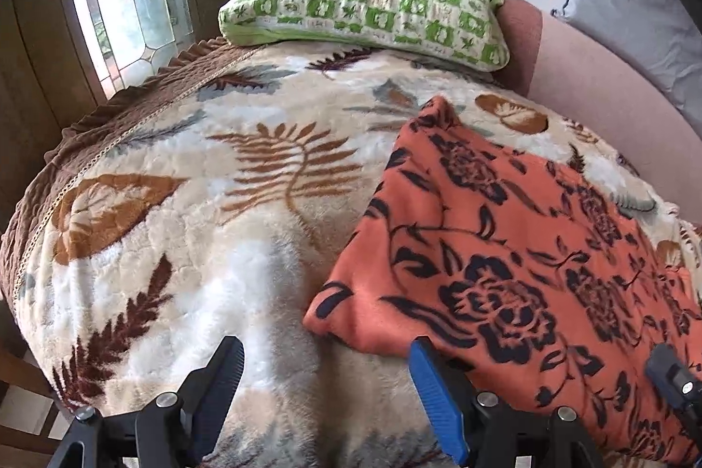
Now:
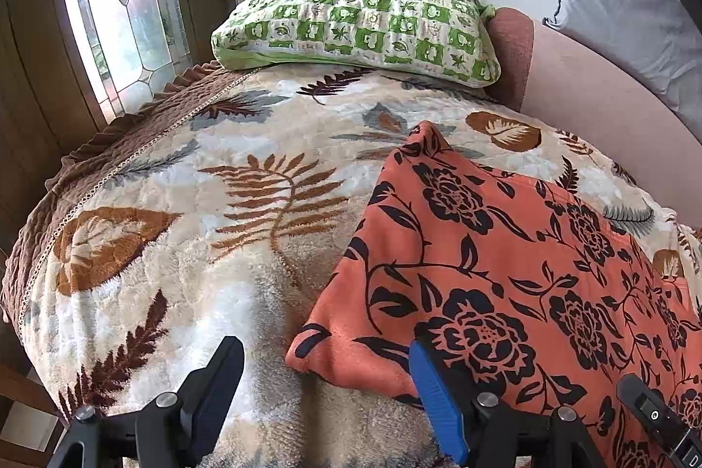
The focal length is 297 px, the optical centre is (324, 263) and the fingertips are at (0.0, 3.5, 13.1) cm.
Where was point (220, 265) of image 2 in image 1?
[231, 225]
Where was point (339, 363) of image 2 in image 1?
[363, 324]
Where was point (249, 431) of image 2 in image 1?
[262, 402]
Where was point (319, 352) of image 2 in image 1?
[341, 313]
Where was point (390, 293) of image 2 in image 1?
[413, 253]
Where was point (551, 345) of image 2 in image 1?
[570, 315]
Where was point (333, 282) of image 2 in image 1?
[354, 241]
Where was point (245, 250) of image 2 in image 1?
[259, 209]
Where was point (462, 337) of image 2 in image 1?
[486, 301]
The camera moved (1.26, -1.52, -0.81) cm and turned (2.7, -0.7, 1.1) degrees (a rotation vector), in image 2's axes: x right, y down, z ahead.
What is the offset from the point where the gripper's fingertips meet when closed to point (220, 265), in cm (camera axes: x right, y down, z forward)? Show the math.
Match in image 1: (231, 225)
Lens distortion: small
Without the rotation = (231, 225) rotated by (-2.7, 0.7, -1.1) degrees = (235, 241)
Disparity in y = 241 − 265 = -24 px
Pixels from centre = 241 − 263 = -22 px
Depth = (focal length × move down − pixels from centre × move ahead) ÷ disparity = (297 × (-1.52) − (-22) × (-0.81)) ÷ (-24) = (-451.44 − 17.82) ÷ (-24) = -469.26 ÷ (-24) = 19.6 cm
Right of the camera ≈ -7.1 cm
Down from the camera ≈ 0.1 cm
Offset = (right, down, depth) − fingertips = (-7.1, 0.1, 19.6) − (0.0, 3.5, 13.1) = (-7.1, -3.4, 6.5) cm
Between the fingers? no
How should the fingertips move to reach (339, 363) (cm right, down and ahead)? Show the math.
Match in image 1: (363, 324)
Lens distortion: small
Without the rotation = (363, 324) rotated by (-2.7, 0.7, -1.1) degrees = (368, 338)
Disparity in x = 368 − 339 = 29 px
Pixels from centre = 368 − 324 = 44 px
Depth = (focal length × move right − pixels from centre × move ahead) ÷ disparity = (297 × 1.26 − 44 × (-0.81)) ÷ 29 = (374.22 − (-35.64)) ÷ 29 = 409.86 ÷ 29 = 14.1 cm
Right of the camera ≈ 0.8 cm
Down from the camera ≈ 5.0 cm
Offset = (right, down, depth) − fingertips = (0.8, 5.0, 14.1) − (0.0, 3.5, 13.1) = (0.8, 1.5, 1.0) cm
Between the fingers? maybe
